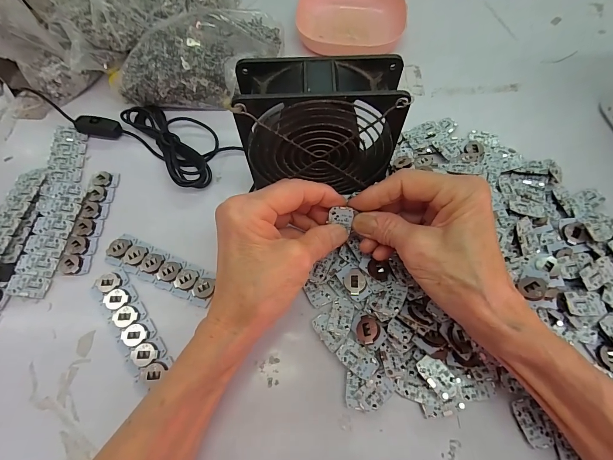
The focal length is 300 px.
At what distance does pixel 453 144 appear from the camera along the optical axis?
1.030 ft

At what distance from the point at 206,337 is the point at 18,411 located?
0.572 ft

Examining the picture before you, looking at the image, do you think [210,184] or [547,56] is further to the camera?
[547,56]

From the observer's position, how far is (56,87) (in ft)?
1.128

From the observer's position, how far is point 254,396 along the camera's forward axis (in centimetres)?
22.7

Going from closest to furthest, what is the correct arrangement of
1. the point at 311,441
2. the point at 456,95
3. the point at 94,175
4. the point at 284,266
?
the point at 284,266
the point at 311,441
the point at 94,175
the point at 456,95

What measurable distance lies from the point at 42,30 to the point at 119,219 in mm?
220

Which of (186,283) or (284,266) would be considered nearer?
(284,266)

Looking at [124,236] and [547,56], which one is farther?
[547,56]

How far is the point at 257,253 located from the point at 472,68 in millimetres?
370

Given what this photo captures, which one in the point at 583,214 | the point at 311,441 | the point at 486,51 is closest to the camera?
the point at 311,441

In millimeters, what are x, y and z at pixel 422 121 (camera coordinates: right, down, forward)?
(126, -119, 332)

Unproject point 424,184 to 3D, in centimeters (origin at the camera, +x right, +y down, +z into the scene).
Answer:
(7.4, -2.8, 19.0)

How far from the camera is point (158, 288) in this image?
261 mm

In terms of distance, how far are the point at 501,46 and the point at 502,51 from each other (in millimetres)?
10

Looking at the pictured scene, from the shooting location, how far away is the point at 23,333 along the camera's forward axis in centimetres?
24.9

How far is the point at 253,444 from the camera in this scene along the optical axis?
0.704 ft

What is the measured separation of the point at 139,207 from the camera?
0.296 metres

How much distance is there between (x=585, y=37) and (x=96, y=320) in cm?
64.5

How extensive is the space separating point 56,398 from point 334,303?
22.2 cm

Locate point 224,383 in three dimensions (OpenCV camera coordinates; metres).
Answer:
(-0.051, 0.096, 0.191)

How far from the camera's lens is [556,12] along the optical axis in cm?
41.9

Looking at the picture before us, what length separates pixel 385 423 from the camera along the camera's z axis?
0.714ft
